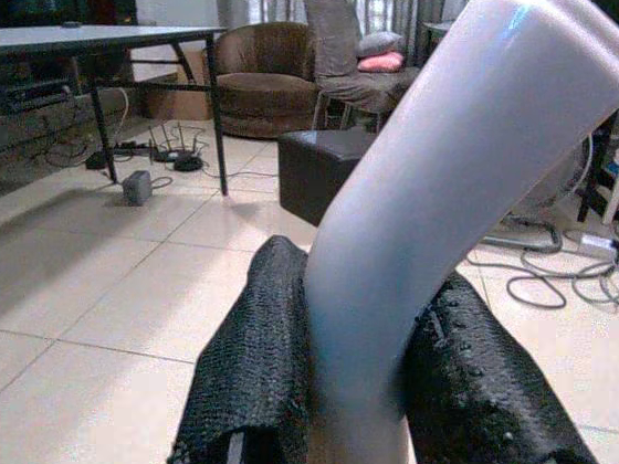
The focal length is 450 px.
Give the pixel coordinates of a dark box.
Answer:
(320, 170)

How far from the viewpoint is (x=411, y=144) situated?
66 mm

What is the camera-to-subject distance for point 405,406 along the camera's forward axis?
0.075 metres

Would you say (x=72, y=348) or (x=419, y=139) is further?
(x=72, y=348)

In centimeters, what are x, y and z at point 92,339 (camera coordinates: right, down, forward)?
(-49.1, 24.4, 100.8)

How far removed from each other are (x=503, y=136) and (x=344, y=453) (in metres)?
0.060

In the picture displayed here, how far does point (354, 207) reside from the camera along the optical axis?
70 mm

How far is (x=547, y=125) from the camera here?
0.062m

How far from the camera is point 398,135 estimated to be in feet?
0.226

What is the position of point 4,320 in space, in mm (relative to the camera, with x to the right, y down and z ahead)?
(-729, 213, 1065)

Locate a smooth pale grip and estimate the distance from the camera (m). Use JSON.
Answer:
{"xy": [452, 209], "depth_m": 0.065}

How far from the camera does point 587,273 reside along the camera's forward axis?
4.045 feet

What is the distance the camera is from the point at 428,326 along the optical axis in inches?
2.72

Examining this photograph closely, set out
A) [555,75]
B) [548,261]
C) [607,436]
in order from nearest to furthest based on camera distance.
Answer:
[555,75] < [607,436] < [548,261]

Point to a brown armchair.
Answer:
(285, 71)

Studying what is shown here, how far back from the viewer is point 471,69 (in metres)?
0.062

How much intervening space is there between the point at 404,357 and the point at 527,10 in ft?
0.176

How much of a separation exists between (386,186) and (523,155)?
0.020 metres

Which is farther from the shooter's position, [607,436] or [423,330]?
[607,436]

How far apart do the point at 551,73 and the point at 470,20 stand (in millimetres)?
14
